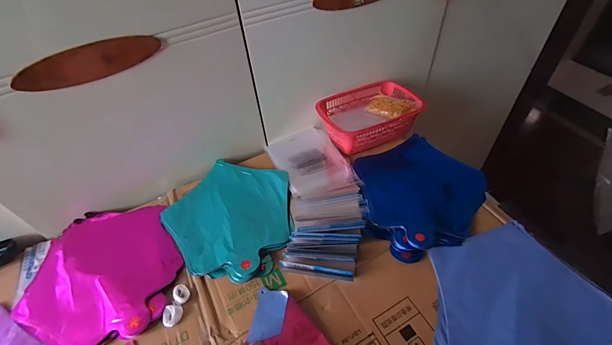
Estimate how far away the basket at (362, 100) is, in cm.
69.5
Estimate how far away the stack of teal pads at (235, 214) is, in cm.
56.7
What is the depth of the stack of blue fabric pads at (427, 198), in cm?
57.9
